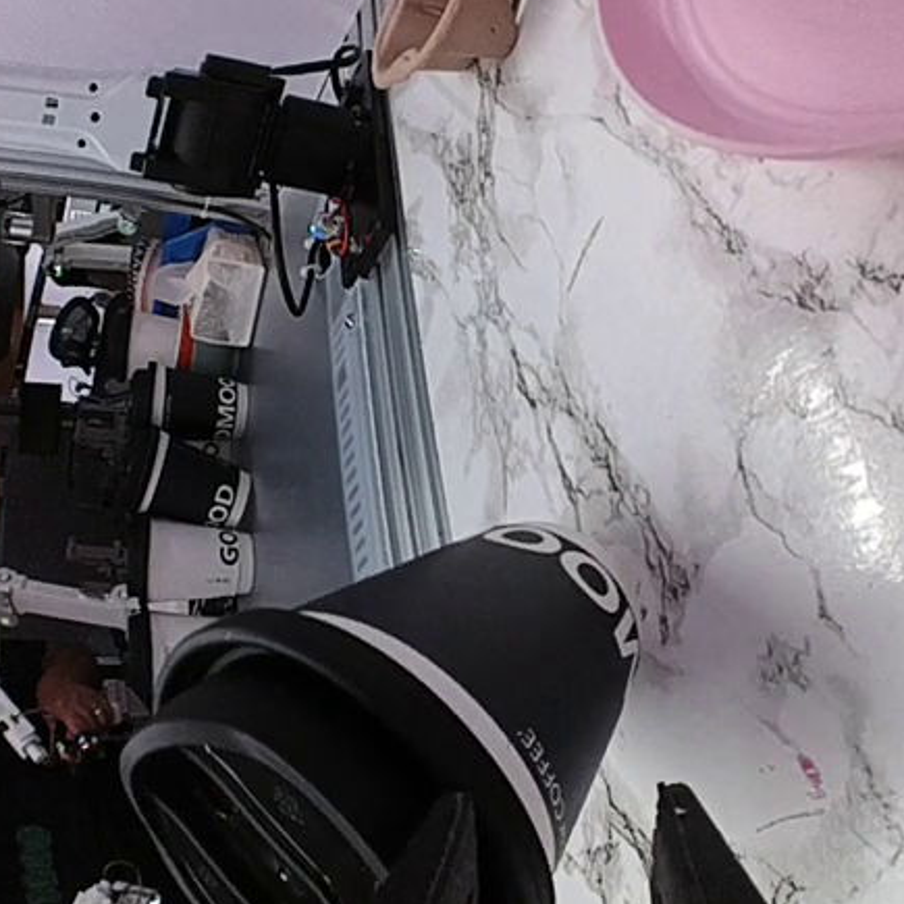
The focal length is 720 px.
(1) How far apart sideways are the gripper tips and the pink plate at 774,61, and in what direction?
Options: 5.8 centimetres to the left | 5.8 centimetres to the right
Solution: 5.8 centimetres to the right
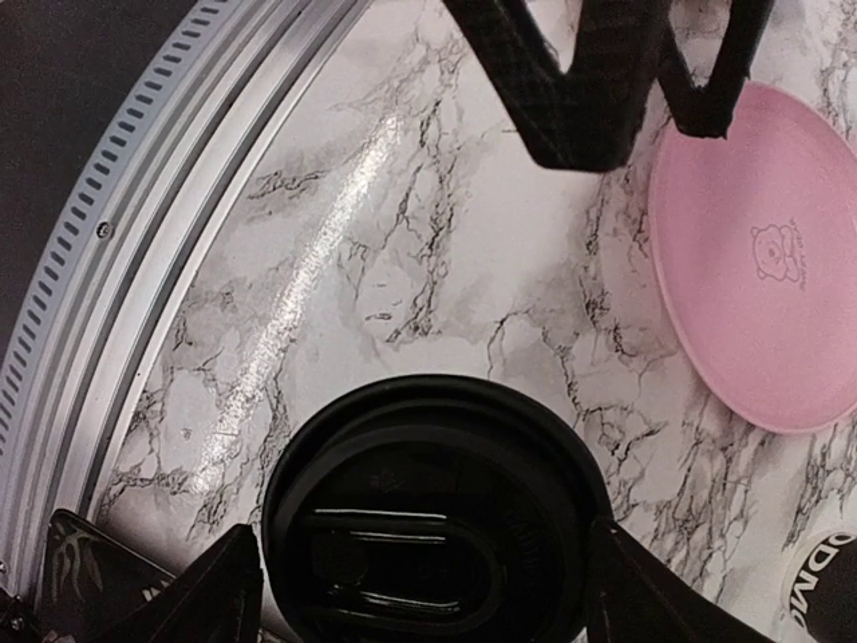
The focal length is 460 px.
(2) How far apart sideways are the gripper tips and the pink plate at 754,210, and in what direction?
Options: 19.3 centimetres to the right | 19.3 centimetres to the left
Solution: 19.3 centimetres to the right
